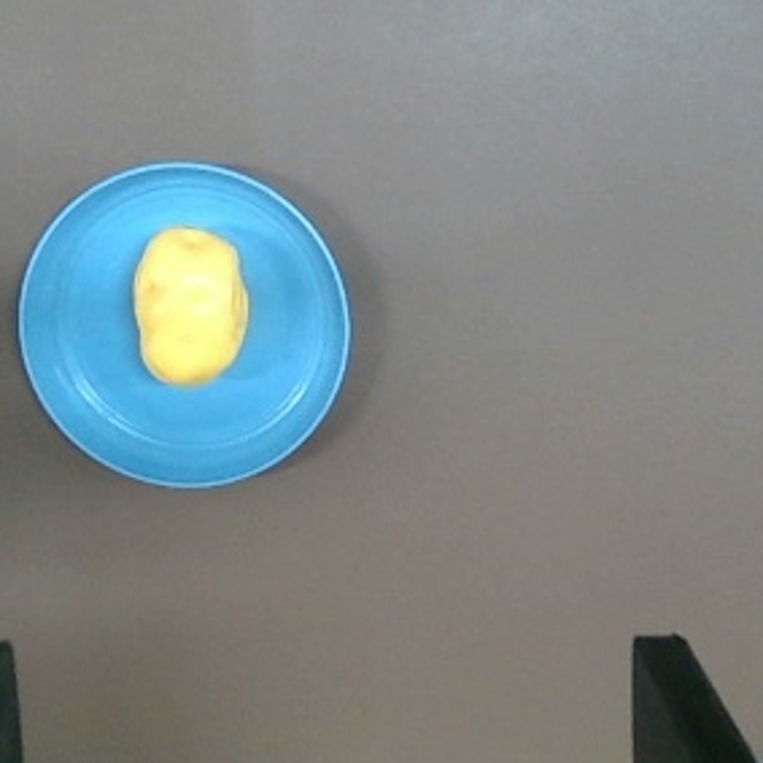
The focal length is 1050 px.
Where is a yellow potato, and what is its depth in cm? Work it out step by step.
Pixel: (192, 306)
Opposite edges: (191, 230), (191, 384)
Span in the image = 384 - 230 = 154 px
Physical span ≈ 8.8 cm
Depth = focal length * physical span / span in the image = 1050 * 8.8 / 154 = 60.0 cm
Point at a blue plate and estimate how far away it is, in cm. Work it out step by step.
Pixel: (211, 435)
Opposite edges: (67, 207), (301, 442)
Span in the image = sqrt((301 - 67)^2 + (442 - 207)^2) = 332 px
Physical span ≈ 19.9 cm
Depth = focal length * physical span / span in the image = 1050 * 19.9 / 332 = 62.9 cm
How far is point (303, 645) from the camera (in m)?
0.68
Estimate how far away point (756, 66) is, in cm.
62.1
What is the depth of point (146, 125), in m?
0.63
